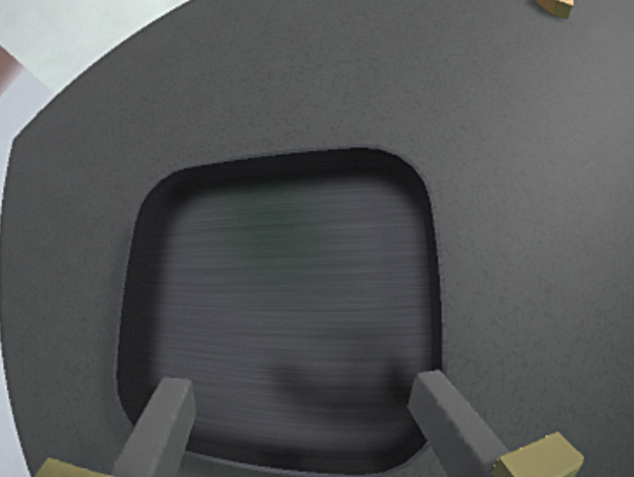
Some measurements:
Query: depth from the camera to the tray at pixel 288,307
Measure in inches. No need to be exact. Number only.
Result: 6
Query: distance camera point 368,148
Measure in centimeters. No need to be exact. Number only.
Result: 15
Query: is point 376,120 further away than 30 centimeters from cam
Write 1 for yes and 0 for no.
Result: 0
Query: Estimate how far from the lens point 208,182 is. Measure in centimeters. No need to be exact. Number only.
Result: 18
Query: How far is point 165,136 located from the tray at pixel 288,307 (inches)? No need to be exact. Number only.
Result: 6
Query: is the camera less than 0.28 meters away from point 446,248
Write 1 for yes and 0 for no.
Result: 1
